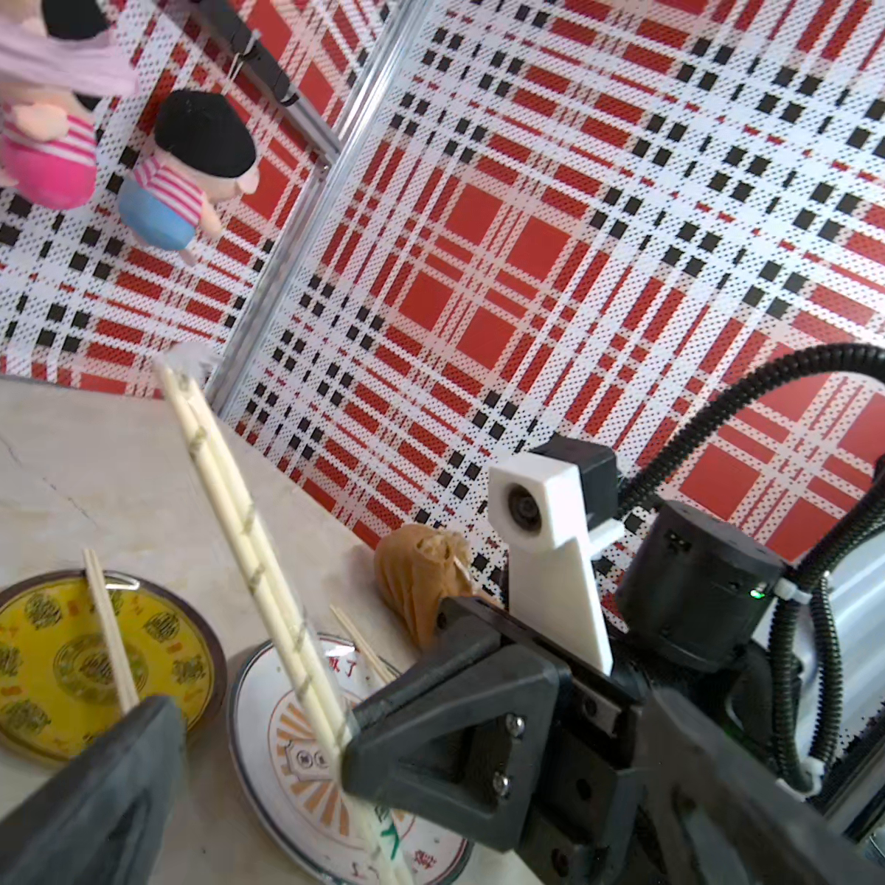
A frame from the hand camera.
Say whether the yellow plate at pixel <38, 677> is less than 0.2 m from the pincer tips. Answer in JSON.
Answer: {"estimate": false}
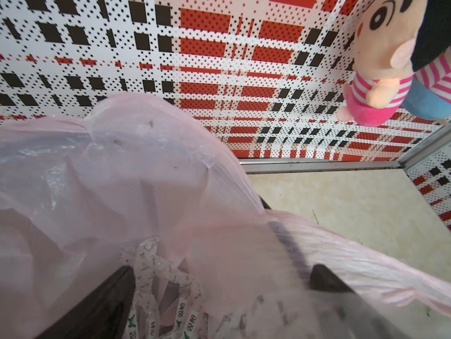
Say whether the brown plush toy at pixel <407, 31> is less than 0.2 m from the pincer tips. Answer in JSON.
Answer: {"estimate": false}
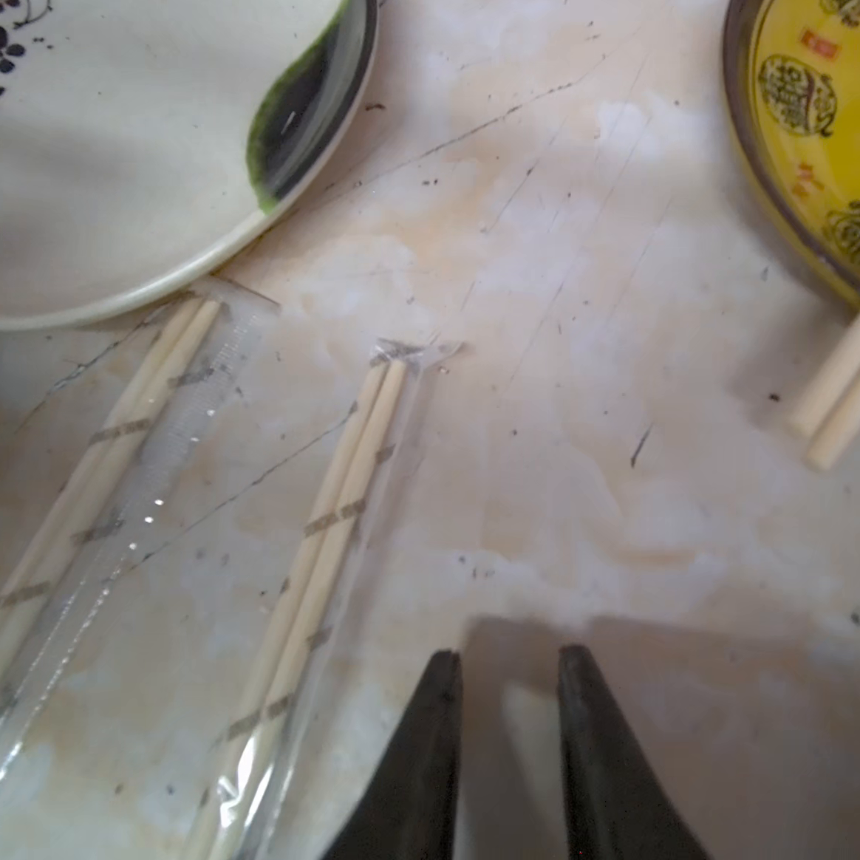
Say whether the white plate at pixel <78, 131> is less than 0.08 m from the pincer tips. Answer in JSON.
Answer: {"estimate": false}
